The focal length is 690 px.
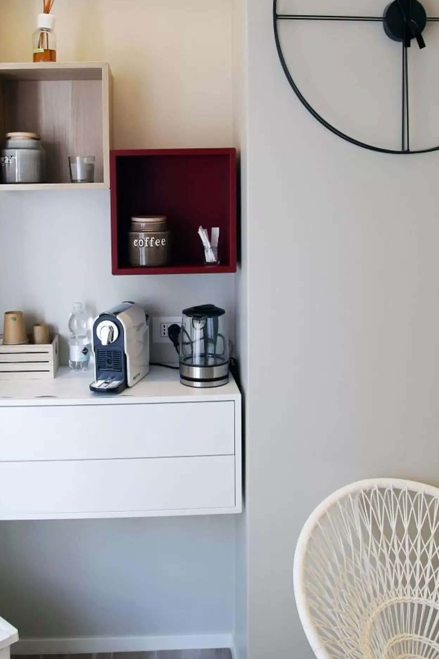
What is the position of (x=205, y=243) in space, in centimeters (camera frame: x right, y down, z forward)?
(-4, -25, 199)

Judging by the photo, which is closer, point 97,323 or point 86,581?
point 97,323

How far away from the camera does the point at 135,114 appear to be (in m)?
2.12

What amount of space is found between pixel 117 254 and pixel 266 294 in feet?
1.45

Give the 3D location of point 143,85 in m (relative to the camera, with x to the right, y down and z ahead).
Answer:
(-0.24, -0.77, 2.10)

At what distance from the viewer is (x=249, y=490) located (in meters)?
1.97

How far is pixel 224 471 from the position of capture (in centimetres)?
199

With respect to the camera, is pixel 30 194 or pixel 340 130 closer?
pixel 340 130

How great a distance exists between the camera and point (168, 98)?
212 centimetres

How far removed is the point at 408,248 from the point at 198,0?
100 cm

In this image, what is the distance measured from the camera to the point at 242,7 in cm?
179

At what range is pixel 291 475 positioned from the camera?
196 centimetres

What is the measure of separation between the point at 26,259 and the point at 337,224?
1.00 metres

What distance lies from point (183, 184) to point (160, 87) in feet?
1.03

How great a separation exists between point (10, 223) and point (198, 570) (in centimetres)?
130

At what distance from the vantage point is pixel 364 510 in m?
1.98

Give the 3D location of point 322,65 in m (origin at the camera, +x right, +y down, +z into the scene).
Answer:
(0.27, -0.68, 1.75)

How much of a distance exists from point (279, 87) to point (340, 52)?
0.18 metres

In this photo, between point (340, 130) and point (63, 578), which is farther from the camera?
point (63, 578)

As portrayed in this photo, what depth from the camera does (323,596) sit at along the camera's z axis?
6.33 ft

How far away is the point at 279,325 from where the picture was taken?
1.87 metres
